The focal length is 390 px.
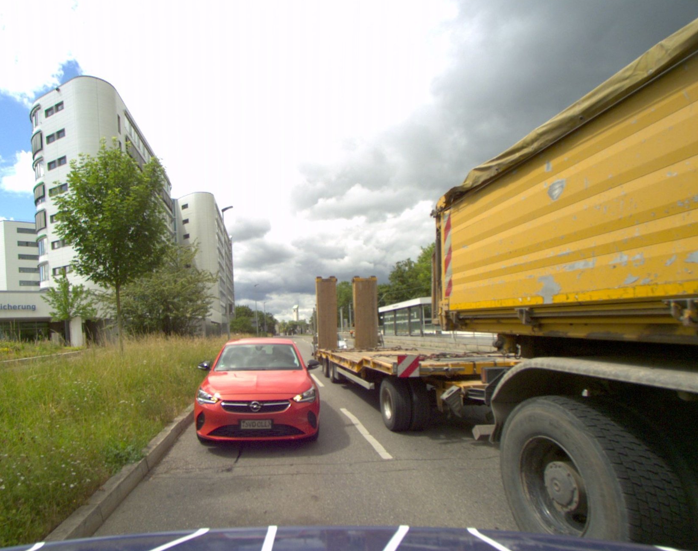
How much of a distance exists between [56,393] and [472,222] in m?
5.97

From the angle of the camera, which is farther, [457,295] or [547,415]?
[457,295]

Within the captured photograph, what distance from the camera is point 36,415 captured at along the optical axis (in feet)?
15.4

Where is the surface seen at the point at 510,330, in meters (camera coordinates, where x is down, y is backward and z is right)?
(0.37, -2.73, 1.00)

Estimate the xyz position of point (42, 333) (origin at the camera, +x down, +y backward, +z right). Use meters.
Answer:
(5.96, -36.24, -33.16)

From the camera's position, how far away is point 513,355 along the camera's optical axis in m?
2.95

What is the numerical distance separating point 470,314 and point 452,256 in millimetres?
575

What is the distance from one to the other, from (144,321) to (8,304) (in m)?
22.0

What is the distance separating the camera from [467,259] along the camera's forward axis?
338 centimetres

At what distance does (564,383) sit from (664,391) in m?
0.98

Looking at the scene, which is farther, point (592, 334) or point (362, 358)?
point (362, 358)

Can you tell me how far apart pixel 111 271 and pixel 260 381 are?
8.12 metres

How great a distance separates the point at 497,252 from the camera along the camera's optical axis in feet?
9.72

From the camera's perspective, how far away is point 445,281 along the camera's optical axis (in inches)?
145

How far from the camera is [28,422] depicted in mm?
3877

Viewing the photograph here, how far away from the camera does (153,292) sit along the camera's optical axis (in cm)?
1817

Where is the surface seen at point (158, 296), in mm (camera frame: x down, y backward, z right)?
(941, -17416, -9202)

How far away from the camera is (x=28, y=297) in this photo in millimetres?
30735

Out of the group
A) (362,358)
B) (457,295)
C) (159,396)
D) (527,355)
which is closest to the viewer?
(527,355)

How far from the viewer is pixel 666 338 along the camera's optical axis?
6.05 feet

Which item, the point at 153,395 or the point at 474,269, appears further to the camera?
the point at 153,395

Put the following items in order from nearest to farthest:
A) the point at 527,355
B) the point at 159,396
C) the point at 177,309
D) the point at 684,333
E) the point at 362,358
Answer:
1. the point at 684,333
2. the point at 527,355
3. the point at 159,396
4. the point at 362,358
5. the point at 177,309

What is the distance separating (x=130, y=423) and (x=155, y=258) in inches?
319
